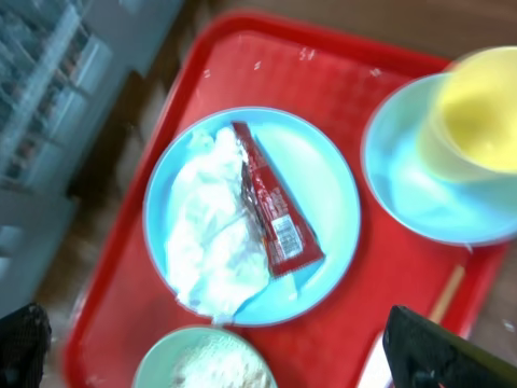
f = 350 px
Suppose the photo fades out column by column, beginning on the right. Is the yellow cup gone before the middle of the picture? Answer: yes
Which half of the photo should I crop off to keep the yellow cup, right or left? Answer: left
